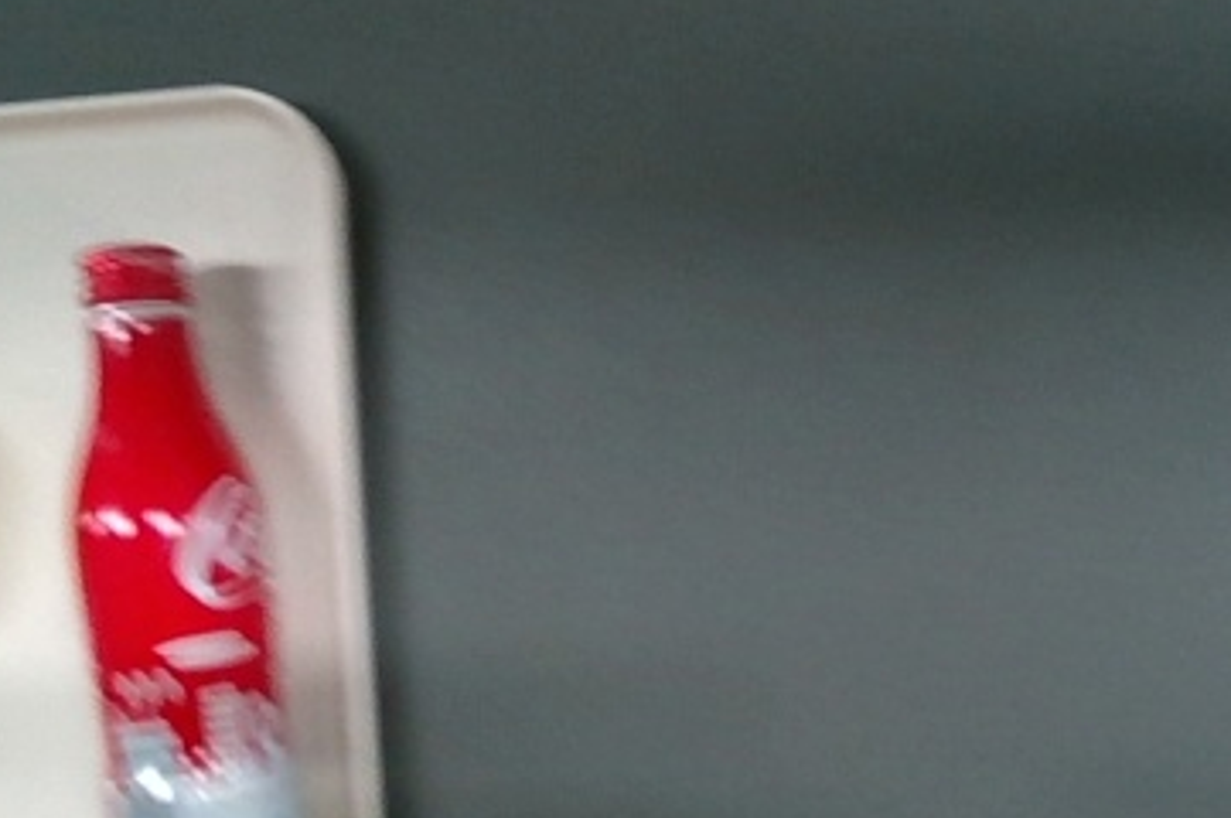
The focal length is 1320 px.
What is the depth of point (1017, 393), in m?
0.392
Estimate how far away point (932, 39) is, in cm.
39.5
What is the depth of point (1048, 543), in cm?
39.1
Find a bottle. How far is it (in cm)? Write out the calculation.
Location: (165, 516)
Edges: (81, 581), (263, 557)
Size in the image = √((263 − 81)² + (581 − 557)²) = 184 px
Physical size ≈ 4.9 cm
Distance from the camera = focal length × physical size ÷ size in the image = 1320 × 4.9 ÷ 184 = 35.2 cm
